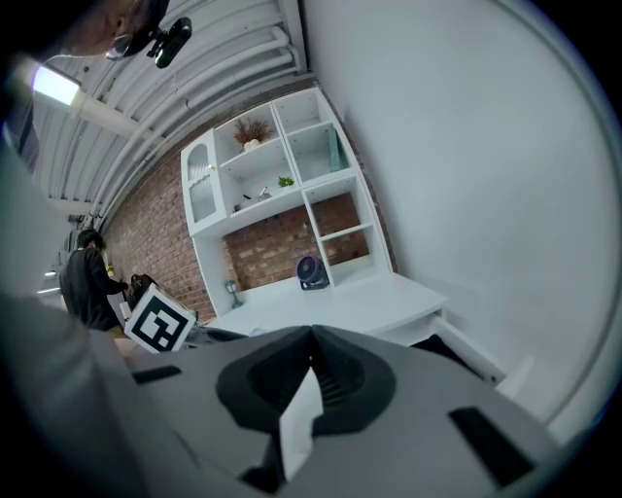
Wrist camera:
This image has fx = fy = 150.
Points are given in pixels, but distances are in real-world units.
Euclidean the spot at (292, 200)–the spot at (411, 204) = 60.2 cm
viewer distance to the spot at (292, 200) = 78.1 cm
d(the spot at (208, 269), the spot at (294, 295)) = 54.4 cm
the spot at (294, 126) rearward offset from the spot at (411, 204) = 30.9 cm
